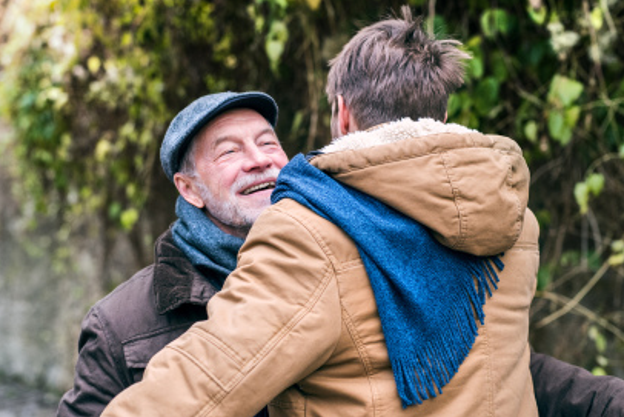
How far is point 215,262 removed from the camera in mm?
1821

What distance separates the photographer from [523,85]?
10.0ft

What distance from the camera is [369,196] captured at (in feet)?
4.34

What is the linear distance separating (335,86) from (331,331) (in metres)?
0.49

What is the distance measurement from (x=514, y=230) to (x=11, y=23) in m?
5.71

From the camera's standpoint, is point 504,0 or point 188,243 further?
point 504,0

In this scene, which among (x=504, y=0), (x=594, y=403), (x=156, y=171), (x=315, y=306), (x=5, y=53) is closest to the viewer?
(x=315, y=306)

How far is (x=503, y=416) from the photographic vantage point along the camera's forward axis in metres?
1.39

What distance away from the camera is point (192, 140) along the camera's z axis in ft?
6.59

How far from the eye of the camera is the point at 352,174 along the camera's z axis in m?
1.31

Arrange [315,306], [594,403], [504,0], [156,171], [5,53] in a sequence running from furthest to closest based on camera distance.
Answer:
[5,53] > [156,171] > [504,0] > [594,403] > [315,306]

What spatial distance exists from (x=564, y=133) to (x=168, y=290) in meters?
1.52

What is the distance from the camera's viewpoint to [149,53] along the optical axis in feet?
13.8

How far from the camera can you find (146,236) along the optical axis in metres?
5.09

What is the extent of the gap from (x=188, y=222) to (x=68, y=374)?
16.2 feet

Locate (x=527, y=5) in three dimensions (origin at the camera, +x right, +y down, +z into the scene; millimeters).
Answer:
(775, -728, 2849)

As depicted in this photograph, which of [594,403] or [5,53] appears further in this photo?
[5,53]

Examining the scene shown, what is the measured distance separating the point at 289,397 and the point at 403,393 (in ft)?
0.65

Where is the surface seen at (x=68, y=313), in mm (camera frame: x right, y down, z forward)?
(-2002, 859, 6382)

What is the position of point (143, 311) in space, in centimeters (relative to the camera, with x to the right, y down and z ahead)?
(-39, 24, 180)

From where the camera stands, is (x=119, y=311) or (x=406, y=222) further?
(x=119, y=311)

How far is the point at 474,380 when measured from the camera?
136 centimetres

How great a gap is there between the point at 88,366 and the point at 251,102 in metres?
0.77
